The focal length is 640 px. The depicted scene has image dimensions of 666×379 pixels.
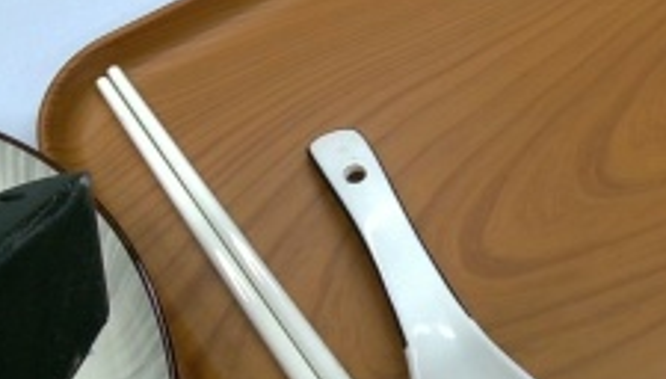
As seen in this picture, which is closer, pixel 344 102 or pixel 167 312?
pixel 167 312

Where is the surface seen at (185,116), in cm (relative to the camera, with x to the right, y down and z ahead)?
(-4.5, -2.2, 19.9)

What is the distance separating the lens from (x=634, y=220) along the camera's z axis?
0.600ft

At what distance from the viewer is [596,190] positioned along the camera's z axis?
18.7cm

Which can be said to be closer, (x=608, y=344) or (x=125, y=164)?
(x=608, y=344)

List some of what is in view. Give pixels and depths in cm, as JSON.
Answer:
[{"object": "tray", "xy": [634, 105], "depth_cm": 20.2}]

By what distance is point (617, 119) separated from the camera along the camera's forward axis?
0.20 metres

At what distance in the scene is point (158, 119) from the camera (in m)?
0.20

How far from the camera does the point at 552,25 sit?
0.22 m

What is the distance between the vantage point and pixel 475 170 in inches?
7.50

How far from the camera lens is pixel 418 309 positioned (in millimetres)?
160

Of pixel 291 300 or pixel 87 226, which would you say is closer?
pixel 87 226

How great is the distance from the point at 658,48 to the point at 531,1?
4.6 cm

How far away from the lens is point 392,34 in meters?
0.21

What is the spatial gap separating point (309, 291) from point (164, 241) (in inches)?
1.68

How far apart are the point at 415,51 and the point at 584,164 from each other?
0.07m

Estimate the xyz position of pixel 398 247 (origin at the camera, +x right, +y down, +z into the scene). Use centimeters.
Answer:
(1.7, 1.5, 16.7)

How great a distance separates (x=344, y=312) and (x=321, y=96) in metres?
0.07
